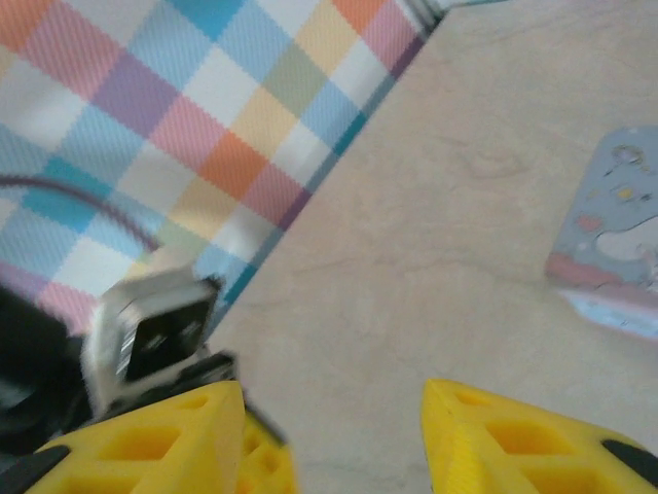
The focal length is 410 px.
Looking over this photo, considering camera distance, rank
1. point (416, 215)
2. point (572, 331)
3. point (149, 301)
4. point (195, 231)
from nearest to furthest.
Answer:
1. point (149, 301)
2. point (572, 331)
3. point (416, 215)
4. point (195, 231)

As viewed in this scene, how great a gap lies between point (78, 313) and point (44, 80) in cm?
35.4

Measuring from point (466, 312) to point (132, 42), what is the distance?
55.2 cm

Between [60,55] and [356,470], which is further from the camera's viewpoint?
[60,55]

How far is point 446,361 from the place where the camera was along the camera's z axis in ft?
1.242

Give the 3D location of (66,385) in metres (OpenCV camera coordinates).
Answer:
(-0.147, 0.078, 0.229)

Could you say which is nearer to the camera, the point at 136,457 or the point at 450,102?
the point at 136,457

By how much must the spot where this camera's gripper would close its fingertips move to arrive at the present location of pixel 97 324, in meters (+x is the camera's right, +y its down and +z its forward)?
(-0.097, -0.003, 0.076)

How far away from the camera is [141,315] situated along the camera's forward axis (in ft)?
0.524

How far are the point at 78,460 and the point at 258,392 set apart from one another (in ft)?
1.687

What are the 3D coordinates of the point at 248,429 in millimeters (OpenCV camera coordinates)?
(-36, 87, 193)

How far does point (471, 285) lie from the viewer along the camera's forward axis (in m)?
0.399

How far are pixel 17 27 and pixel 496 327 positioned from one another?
2.113 ft

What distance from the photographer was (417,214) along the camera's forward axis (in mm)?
497

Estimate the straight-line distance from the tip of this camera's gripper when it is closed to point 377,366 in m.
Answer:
0.355

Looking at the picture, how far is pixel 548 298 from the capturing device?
34.1 centimetres

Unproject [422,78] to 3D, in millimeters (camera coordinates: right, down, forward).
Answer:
(153, -266, 629)

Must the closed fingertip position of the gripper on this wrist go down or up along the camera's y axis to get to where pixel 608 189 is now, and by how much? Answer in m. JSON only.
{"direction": "up", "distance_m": 0.075}

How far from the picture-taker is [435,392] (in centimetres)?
8.2

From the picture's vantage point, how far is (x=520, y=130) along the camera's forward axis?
446 mm

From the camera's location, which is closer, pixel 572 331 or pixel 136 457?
pixel 136 457

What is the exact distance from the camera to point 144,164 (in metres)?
0.614

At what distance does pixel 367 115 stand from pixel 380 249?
1.145ft

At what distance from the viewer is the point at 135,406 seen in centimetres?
19.3

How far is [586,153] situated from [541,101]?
0.100 m

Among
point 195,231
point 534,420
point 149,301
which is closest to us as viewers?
point 534,420

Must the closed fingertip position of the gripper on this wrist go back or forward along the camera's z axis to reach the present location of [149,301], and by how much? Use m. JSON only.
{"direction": "forward", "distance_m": 0.074}
